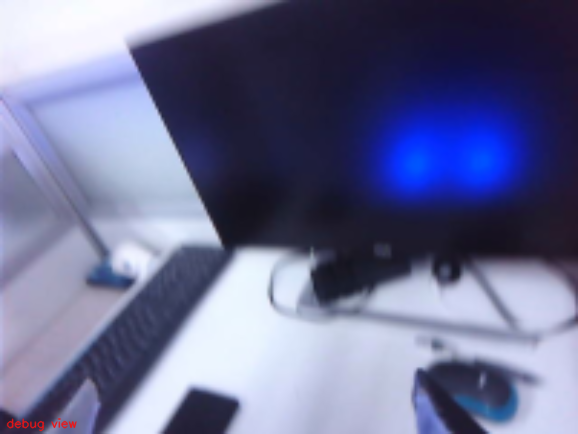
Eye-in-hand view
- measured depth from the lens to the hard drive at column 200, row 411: 52.5 cm
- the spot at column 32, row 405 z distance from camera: 61.1 cm
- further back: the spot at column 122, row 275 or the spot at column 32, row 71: the spot at column 122, row 275
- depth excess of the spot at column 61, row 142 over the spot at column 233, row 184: 28.8 cm
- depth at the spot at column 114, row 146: 81.1 cm
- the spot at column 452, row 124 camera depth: 40.5 cm
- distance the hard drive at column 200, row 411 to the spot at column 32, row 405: 28.8 cm
